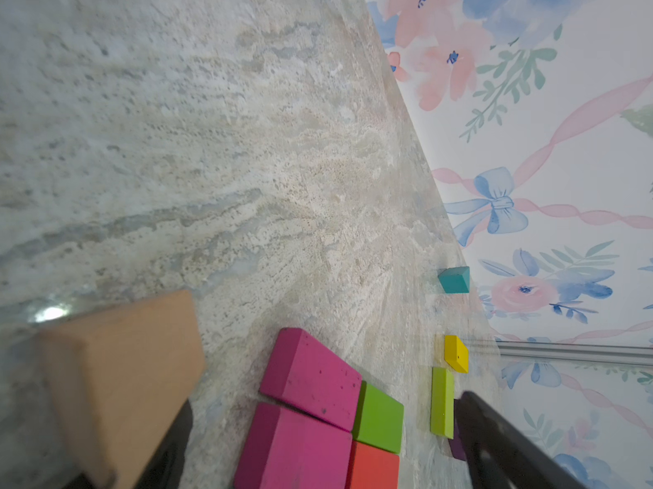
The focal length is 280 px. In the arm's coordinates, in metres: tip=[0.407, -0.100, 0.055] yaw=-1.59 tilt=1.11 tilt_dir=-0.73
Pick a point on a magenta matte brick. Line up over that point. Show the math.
Magenta matte brick: pixel (307, 379)
Spot straight below the gripper: (247, 387)
Offset right in the image ≈ 0.022 m
Offset up in the image ≈ 0.002 m
Image right, in the arm's axes = (cos(yaw), sin(yaw)) = (cos(-1.59), sin(-1.59)) = (-0.019, -1.000)
Image up, in the arm's axes = (-sin(yaw), cos(yaw)) = (1.000, -0.019)
Move = offset right × image right + offset up × image up = 0.022 × (-0.019, -1.000) + 0.002 × (1.000, -0.019) = (0.002, -0.022) m
New position = tip + move = (0.407, -0.100) + (0.002, -0.022) = (0.409, -0.122) m
Length of the move = √(0.002² + (-0.022)²) = 0.022 m
Lined up to begin with (within 0.02 m)? 0.022 ≥ 0.02, so no
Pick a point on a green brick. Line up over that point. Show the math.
Green brick: pixel (379, 412)
Spot straight below the gripper: (247, 387)
Offset right in the image ≈ 0.092 m
Offset up in the image ≈ -0.024 m
Image right, in the arm's axes = (cos(yaw), sin(yaw)) = (cos(-1.59), sin(-1.59)) = (-0.019, -1.000)
Image up, in the arm's axes = (-sin(yaw), cos(yaw)) = (1.000, -0.019)
Move = offset right × image right + offset up × image up = 0.092 × (-0.019, -1.000) + (-0.024) × (1.000, -0.019) = (-0.026, -0.092) m
New position = tip + move = (0.407, -0.100) + (-0.026, -0.092) = (0.381, -0.192) m
Length of the move = √((-0.026)² + (-0.092)²) = 0.096 m
Lined up to begin with (within 0.02 m)? 0.096 ≥ 0.02, so no
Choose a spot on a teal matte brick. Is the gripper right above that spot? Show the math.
Teal matte brick: pixel (454, 278)
Spot straight below the gripper: (247, 387)
Offset right in the image ≈ 0.304 m
Offset up in the image ≈ 0.082 m
Image right, in the arm's axes = (cos(yaw), sin(yaw)) = (cos(-1.59), sin(-1.59)) = (-0.019, -1.000)
Image up, in the arm's axes = (-sin(yaw), cos(yaw)) = (1.000, -0.019)
Move = offset right × image right + offset up × image up = 0.304 × (-0.019, -1.000) + 0.082 × (1.000, -0.019) = (0.076, -0.306) m
New position = tip + move = (0.407, -0.100) + (0.076, -0.306) = (0.483, -0.406) m
Length of the move = √(0.076² + (-0.306)²) = 0.315 m
Lined up (within 0.02 m)? 0.315 ≥ 0.02, so no
